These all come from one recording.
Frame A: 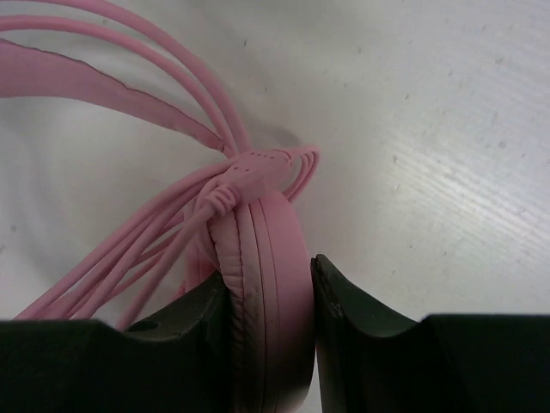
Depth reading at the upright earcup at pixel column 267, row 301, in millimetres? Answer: Depth: 104 millimeters.
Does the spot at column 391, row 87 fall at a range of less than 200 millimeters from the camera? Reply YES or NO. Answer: YES
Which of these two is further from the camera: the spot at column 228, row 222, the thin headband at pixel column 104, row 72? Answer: The thin headband at pixel column 104, row 72 is further.
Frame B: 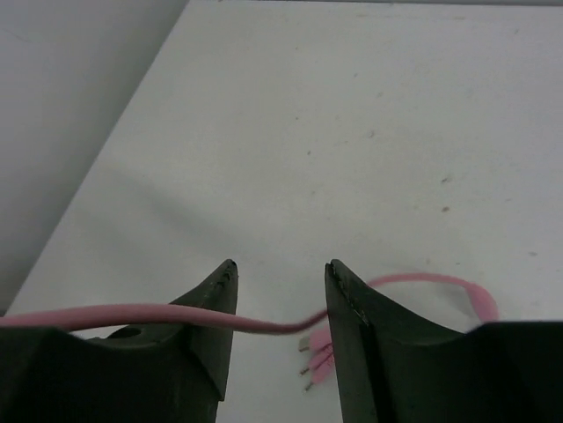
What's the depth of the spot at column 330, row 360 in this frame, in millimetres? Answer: Maybe 295 millimeters.
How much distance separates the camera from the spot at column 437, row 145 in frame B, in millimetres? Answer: Roughly 311 millimeters.
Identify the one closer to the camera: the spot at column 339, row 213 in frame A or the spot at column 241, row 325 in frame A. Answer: The spot at column 241, row 325 in frame A is nearer the lens.
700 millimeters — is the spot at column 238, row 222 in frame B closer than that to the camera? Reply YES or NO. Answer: YES
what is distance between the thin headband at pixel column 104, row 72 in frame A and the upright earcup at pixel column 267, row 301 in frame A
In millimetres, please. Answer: Straight line: 174 millimeters.
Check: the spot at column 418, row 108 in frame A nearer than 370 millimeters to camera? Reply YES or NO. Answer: YES
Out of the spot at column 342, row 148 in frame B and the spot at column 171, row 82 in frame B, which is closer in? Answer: Going with the spot at column 342, row 148 in frame B.
